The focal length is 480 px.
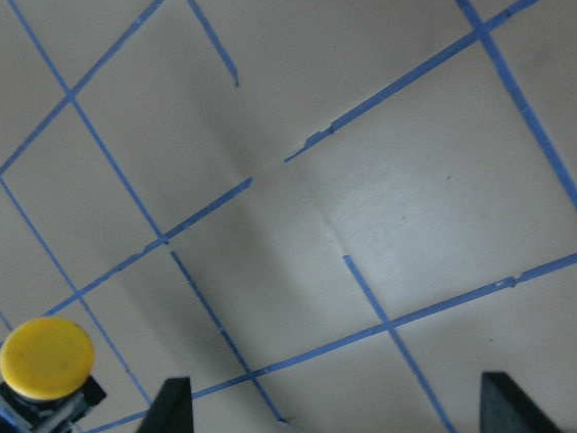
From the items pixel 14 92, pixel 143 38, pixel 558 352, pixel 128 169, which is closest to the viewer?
pixel 558 352

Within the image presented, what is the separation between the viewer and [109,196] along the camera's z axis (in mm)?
707

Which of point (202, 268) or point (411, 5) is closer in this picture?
point (411, 5)

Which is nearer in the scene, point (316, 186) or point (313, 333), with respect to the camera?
point (316, 186)

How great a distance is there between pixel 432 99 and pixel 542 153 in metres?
0.117

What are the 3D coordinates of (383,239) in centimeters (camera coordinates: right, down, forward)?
(11.0, 2.6, 54.6)

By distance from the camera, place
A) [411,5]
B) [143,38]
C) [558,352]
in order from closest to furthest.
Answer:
[411,5], [558,352], [143,38]

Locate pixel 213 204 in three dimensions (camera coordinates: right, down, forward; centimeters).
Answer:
(-9.9, -1.6, 63.2)

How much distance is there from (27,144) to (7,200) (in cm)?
12.8

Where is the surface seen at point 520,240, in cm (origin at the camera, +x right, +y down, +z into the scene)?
(23.8, 2.5, 48.2)

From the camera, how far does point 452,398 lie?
0.575m

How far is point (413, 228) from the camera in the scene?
526 millimetres

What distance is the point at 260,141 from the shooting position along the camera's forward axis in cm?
57.1

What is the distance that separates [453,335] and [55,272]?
652 mm

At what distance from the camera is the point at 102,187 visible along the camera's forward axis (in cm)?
70.7

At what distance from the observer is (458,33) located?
44.5cm

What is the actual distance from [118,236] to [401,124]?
1.509ft

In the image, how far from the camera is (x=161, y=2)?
567 millimetres

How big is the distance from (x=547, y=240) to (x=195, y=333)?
500 mm

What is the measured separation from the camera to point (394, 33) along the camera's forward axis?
1.540ft

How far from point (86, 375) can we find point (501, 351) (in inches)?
16.87

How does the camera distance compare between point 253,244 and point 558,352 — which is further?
point 253,244

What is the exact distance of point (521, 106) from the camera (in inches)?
17.44
